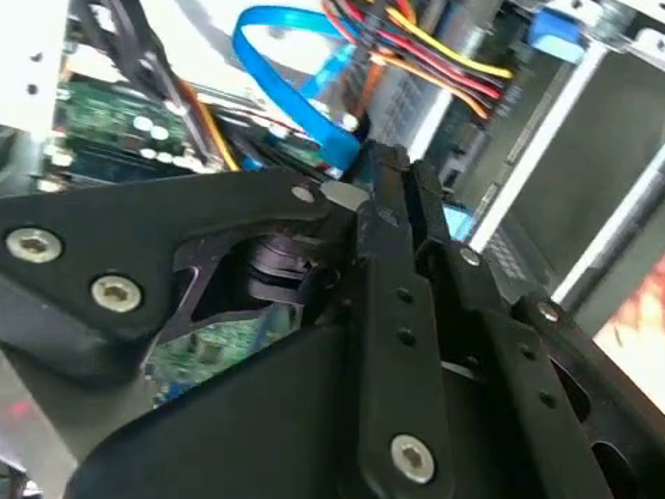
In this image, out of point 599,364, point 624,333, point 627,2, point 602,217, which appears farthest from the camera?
point 624,333

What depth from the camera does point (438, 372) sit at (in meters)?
0.078

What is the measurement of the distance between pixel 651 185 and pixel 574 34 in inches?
2.53

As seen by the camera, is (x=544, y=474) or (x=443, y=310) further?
(x=443, y=310)

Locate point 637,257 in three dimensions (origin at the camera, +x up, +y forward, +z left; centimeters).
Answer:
(-0.3, 20.9, -11.7)

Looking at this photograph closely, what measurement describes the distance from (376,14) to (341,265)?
0.094 meters

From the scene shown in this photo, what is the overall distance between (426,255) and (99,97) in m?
0.248

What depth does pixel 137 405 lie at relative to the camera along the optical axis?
71 millimetres

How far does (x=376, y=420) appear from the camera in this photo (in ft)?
0.216

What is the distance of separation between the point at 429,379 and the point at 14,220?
58 millimetres

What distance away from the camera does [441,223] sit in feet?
0.438

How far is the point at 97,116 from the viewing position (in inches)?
12.30

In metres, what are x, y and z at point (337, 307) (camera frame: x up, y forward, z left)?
(-0.010, 0.095, -0.001)

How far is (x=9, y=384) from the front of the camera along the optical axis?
0.068 meters

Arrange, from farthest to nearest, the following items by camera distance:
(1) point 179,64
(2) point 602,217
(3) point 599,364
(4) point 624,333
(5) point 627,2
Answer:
1. (4) point 624,333
2. (1) point 179,64
3. (2) point 602,217
4. (5) point 627,2
5. (3) point 599,364

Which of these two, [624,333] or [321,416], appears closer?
[321,416]

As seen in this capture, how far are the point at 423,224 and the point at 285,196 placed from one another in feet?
0.128

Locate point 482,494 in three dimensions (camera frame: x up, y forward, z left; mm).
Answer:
(-31, 72, -19)

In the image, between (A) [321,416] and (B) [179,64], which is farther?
(B) [179,64]

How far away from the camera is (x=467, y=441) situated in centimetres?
7.8

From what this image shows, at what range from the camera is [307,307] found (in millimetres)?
113

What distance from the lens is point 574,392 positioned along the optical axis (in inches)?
4.13

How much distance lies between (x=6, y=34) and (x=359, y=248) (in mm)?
116
